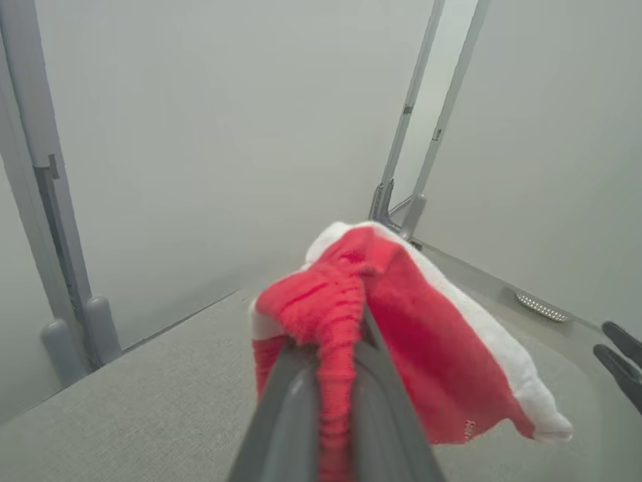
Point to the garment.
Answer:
(433, 354)

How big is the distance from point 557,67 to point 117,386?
2.999 feet

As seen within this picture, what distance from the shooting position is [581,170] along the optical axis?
0.760m

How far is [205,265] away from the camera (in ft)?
2.745

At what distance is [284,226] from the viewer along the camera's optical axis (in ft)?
3.286

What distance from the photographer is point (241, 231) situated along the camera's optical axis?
878 mm

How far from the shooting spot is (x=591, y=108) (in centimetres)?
72.1

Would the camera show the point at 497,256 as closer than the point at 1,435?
No

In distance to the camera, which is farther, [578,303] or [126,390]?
[578,303]

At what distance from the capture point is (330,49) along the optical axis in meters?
0.839

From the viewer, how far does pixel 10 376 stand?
0.573 meters

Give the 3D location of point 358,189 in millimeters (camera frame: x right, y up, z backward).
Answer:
(121, 166, -1234)

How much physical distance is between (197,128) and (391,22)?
0.605m

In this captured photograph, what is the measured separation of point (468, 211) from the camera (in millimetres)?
942

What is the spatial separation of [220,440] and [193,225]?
49.3 cm

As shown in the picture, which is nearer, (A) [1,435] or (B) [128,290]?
(A) [1,435]

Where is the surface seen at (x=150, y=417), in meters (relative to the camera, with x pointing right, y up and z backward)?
(-0.166, -0.172, -0.365)

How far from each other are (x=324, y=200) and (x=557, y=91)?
0.613 m
